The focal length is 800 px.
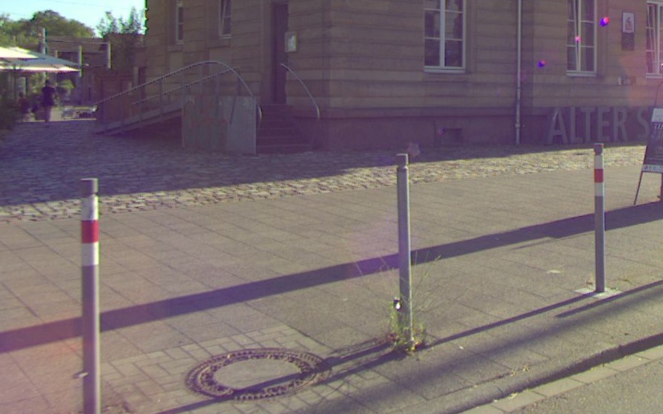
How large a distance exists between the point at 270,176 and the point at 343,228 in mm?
4262

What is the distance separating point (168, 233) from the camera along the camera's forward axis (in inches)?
334

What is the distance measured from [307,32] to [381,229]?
9.45 metres

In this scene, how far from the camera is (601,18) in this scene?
771 inches

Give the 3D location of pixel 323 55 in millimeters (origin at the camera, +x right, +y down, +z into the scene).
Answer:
(-147, -2989, 16405)

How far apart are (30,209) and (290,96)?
8.59 metres

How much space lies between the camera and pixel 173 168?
13.8 metres

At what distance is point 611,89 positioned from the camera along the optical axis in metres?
19.7

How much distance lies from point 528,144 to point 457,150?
2580 millimetres

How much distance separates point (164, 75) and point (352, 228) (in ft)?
58.5

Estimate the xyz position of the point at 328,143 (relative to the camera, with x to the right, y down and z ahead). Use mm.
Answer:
(-34, -1243, 16373)

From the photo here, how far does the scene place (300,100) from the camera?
17502 millimetres

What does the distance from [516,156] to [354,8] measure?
448 centimetres

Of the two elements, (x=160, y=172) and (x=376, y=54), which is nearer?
(x=160, y=172)

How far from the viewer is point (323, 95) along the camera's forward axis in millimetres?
16516

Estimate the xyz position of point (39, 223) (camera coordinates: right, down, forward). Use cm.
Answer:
(-303, 13, 917)

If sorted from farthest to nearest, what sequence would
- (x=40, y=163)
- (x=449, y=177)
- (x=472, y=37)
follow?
(x=472, y=37) → (x=40, y=163) → (x=449, y=177)

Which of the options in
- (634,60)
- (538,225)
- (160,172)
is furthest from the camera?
(634,60)

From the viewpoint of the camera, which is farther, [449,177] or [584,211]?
[449,177]

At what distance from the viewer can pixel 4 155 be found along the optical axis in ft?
60.9

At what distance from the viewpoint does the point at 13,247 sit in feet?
26.2

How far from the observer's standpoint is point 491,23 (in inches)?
714

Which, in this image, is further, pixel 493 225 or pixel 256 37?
pixel 256 37
